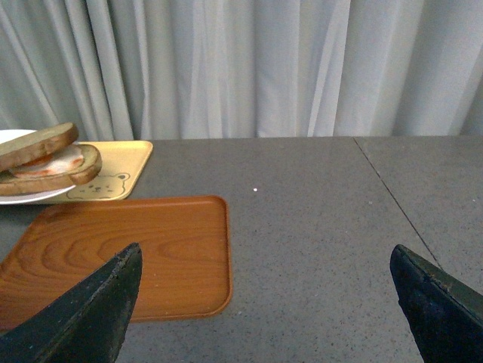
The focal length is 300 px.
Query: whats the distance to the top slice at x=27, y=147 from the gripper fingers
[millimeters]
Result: 431
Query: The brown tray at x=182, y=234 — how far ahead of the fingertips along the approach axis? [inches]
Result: 10.9
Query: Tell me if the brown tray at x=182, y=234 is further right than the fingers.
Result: no
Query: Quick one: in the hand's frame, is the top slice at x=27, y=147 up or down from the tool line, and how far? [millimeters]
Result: 89 down
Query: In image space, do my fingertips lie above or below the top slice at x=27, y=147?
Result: below
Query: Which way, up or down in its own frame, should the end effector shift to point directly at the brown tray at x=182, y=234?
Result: down
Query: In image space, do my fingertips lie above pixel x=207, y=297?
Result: yes
